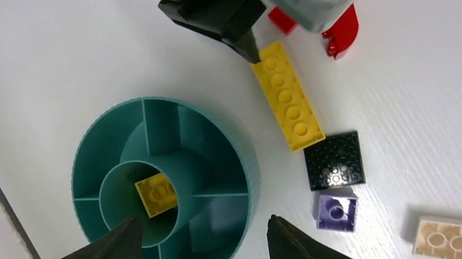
Q: In a left-right flipped copy of this image, is the tan brick at column 441, row 239 to the right or left of the gripper? Format: JSON
A: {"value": "left"}
Q: If a cover slid in from the right edge of the image, would the tan brick at column 441, row 239 be hidden after or before the small yellow brick at column 157, row 195? Format: JSON
A: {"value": "before"}
Q: Sliding the small yellow brick at column 157, row 195 toward the purple brick at column 336, row 210? Push it left or right, as the camera sees it? Format: JSON
A: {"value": "right"}
Q: Would the purple brick at column 336, row 210 sit on the right once the photo is rotated through 180 degrees? Format: JSON
A: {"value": "no"}
